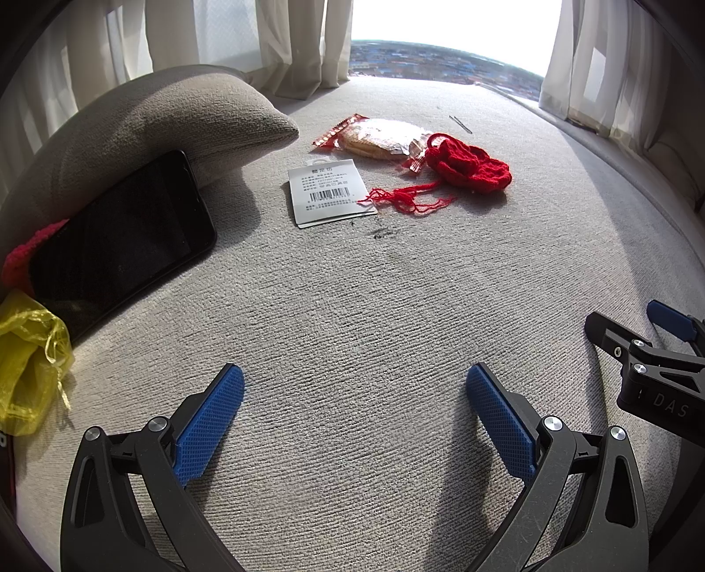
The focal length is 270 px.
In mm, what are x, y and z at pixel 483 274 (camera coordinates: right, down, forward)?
(75, -11, 146)

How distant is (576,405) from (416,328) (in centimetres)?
9.8

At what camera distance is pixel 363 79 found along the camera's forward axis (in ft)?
1.78

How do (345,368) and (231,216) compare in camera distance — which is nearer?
(345,368)

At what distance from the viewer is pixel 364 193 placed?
18.9cm

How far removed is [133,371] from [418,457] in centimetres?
15.4

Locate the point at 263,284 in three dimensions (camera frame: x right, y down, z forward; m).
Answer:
(-0.051, -0.005, 0.146)

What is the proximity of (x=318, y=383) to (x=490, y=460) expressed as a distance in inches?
3.24

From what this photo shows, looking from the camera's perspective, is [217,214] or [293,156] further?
[293,156]

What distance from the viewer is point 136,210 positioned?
135 millimetres

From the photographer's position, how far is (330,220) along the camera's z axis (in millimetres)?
176

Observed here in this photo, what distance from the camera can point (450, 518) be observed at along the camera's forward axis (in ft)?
0.24

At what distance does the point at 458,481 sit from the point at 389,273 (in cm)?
10.9

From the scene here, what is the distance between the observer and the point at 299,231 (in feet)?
0.56

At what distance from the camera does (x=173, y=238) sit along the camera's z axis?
153 millimetres

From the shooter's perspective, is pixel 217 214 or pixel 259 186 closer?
pixel 217 214

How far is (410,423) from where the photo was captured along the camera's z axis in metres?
0.10

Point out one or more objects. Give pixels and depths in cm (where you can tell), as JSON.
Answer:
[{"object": "black phone", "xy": [119, 247]}, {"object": "snack wrapper", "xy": [375, 139], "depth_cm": 24.8}]
